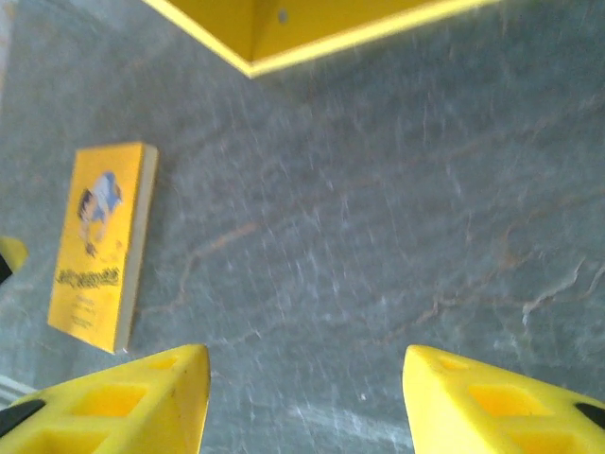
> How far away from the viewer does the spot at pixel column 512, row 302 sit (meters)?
0.204 m
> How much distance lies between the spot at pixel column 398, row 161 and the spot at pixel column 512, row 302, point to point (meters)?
0.110 m
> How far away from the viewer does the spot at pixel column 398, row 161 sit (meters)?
0.249 m
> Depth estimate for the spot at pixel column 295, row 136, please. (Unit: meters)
0.296 m
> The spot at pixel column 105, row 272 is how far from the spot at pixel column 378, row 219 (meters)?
0.293 m
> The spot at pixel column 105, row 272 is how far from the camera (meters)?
0.380 m
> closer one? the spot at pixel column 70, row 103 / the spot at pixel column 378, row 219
the spot at pixel column 378, row 219
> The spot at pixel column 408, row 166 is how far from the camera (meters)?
0.245 m
